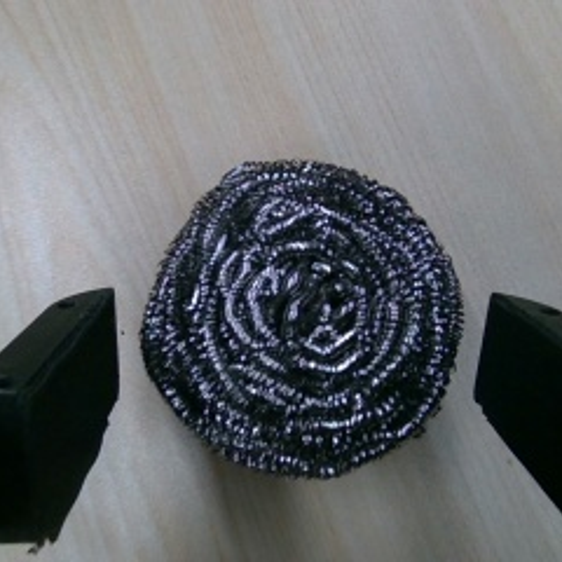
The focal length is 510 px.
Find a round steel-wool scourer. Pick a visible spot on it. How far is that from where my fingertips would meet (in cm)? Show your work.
Where the fingertips would meet: at (287, 319), depth ≈ 11.2 cm
Round steel-wool scourer: at (300, 331), depth ≈ 9.7 cm
Ahead = object depth − fingertip depth = 9.7 − 11.2 = -1.5 cm
Right of the fingertips ≈ 0.1 cm
Down from the fingertips ≈ 0.1 cm
Distance = √(ahead² + right² + down²) = √((-1.5)² + 0.1² + 0.1²) = 1.5 cm
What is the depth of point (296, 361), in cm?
9.6
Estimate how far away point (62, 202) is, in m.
0.128
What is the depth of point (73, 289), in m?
0.126
